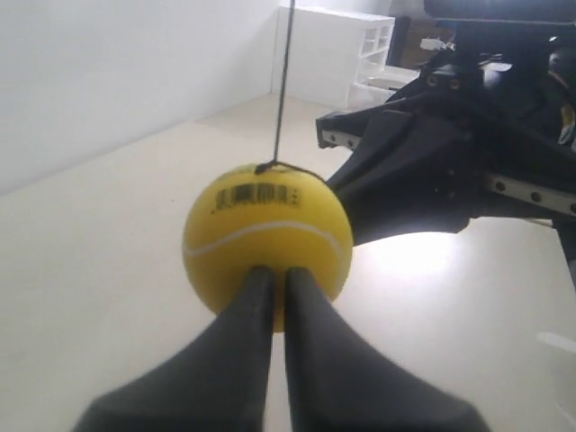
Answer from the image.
Query: Tell me how far it is between the spot at (x=294, y=221) and the spot at (x=196, y=32). Use centimeters. Just the number.
Result: 81.3
Query: Tell me how far it is between the spot at (x=106, y=112) and the spot at (x=329, y=310). Use centimeters. Just the number.
Result: 70.2
Query: Tell me how far it is between the spot at (x=114, y=21) and the spot at (x=377, y=246). Use centimeters. Just the number.
Result: 50.5
